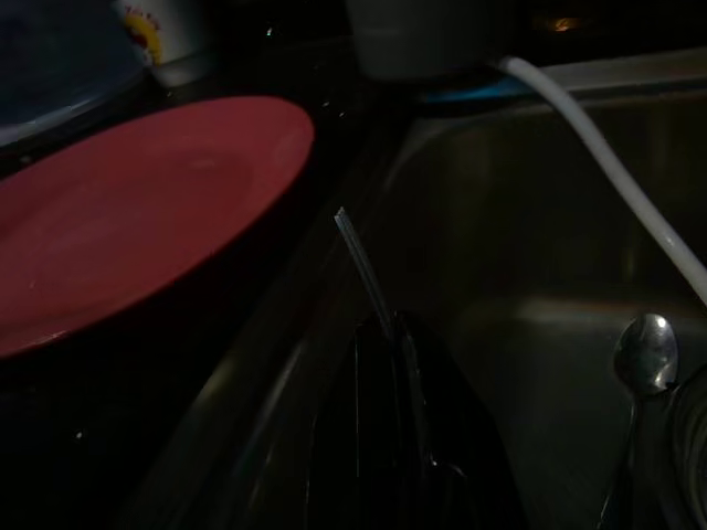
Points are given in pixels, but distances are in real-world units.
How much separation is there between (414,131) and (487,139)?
0.05 metres

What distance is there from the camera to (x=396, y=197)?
0.26m

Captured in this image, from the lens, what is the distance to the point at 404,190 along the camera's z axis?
10.68 inches

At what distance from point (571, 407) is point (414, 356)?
0.29 m

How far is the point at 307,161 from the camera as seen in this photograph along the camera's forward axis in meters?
0.18

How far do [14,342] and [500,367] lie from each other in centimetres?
31.5

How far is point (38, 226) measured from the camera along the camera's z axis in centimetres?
24.4

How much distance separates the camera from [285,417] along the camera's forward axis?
16.2 cm

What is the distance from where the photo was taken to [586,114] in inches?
10.96

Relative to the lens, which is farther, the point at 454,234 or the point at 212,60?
the point at 212,60

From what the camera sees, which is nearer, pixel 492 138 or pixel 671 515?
pixel 671 515

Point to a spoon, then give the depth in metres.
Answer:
(646, 353), 0.324 metres

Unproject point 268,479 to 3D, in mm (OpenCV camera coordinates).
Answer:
(-29, 75, 149)

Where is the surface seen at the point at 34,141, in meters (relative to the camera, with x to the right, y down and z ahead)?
(-0.278, -0.101, 0.380)

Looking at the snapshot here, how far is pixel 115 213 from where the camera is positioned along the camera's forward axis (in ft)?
0.79

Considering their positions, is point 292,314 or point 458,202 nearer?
point 292,314

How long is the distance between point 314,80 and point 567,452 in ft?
1.07

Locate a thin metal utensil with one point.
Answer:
[363, 264]

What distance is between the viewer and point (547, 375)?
1.114ft
